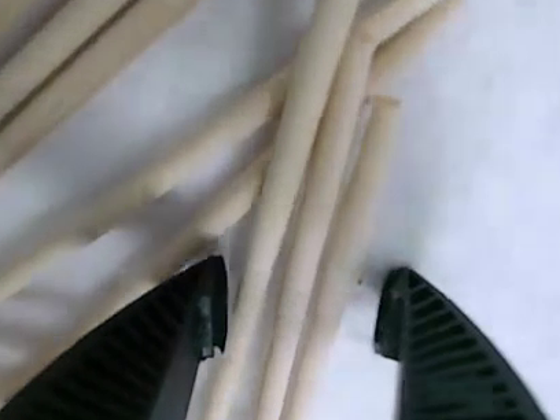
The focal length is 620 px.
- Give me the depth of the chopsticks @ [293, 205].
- 108 millimeters or so.
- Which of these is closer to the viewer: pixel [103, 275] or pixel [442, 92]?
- Pixel [442, 92] is the nearer one.
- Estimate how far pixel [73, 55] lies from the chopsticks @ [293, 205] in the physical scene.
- It comes to 43 millimeters.
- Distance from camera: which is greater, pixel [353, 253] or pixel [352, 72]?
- Pixel [353, 253], by depth.
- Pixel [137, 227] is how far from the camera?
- I'd estimate 114 millimeters.
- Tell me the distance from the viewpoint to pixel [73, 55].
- Close to 94 millimeters.
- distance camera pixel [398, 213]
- Roughly 109 millimeters.
